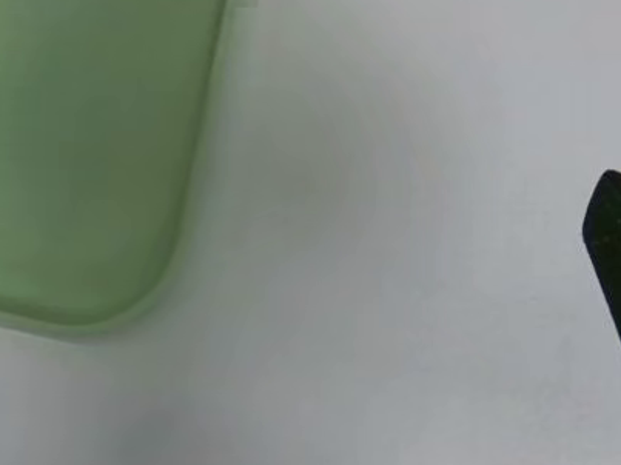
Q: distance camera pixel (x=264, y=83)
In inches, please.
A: Around 12.2 inches
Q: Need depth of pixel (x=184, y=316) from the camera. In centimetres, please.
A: Around 30.3 centimetres
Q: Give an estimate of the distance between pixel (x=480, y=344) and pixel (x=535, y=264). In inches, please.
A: Around 1.1 inches
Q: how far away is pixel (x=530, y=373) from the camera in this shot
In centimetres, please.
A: Around 29.7 centimetres
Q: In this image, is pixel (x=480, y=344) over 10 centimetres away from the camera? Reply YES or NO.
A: YES
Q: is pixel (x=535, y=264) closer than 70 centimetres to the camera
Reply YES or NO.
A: YES
